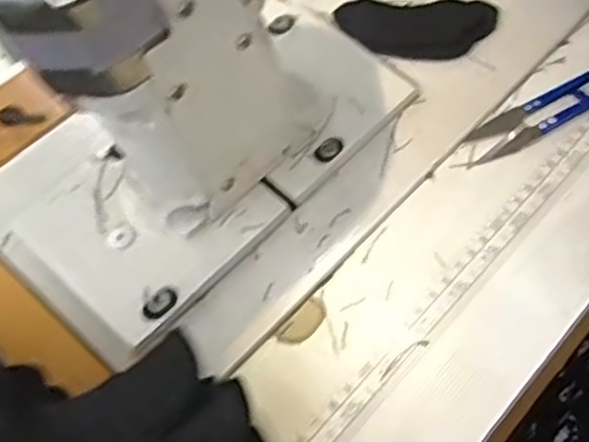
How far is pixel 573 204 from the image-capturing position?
14.37 inches

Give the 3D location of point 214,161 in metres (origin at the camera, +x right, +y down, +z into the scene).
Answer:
(-0.035, -0.029, 0.367)

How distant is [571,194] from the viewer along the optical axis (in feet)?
1.208

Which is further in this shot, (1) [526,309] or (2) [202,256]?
(2) [202,256]

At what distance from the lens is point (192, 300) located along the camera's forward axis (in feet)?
1.266

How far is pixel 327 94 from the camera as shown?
1.380ft

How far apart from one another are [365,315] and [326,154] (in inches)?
3.64

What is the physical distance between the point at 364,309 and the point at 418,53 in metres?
0.166

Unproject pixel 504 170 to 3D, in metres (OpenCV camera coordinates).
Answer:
(0.115, -0.027, 0.388)

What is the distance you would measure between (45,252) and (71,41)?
16.6cm

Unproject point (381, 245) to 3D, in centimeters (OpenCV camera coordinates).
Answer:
(4.6, 1.3, 38.6)

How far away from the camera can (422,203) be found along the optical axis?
1.291 ft

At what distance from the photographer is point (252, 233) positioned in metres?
0.396

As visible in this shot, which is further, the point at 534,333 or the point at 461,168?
the point at 461,168

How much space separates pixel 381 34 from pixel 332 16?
0.034 meters

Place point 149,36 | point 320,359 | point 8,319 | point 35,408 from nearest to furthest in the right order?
1. point 149,36
2. point 35,408
3. point 320,359
4. point 8,319

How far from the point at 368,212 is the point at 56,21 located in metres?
0.185

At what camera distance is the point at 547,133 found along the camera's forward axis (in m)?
0.391

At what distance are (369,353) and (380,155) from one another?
0.112 metres

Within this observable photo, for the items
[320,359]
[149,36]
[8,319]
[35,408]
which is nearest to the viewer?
[149,36]

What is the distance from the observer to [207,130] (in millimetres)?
347

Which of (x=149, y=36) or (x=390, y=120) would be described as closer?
(x=149, y=36)

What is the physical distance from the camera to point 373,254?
15.15 inches
